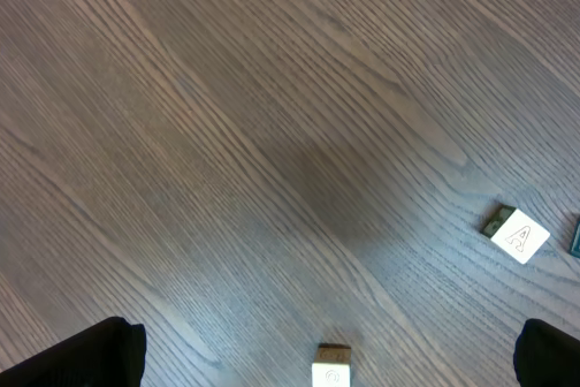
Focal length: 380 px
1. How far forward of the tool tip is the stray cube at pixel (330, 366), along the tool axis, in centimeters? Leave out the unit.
14.3
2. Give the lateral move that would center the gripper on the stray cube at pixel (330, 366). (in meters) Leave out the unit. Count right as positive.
0.013
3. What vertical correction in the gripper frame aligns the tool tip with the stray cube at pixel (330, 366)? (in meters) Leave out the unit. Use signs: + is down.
0.175
